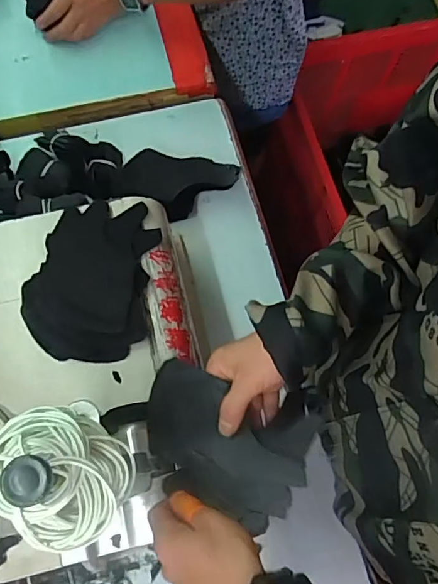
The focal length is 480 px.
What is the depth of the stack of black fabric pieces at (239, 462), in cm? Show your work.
Opposite edges: (147, 428), (306, 472)
Real span ≈ 14.6 cm
Span in the image = √((306 - 147)² + (472 - 428)²) = 165 px
Distance = focal length · real span / span in the image = 480 · 14.6 / 165 = 42.5 cm
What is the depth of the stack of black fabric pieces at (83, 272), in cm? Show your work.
Opposite edges: (96, 201), (96, 364)
Real span ≈ 16.1 cm
Span in the image = 364 - 201 = 163 px
Distance = focal length · real span / span in the image = 480 · 16.1 / 163 = 47.4 cm
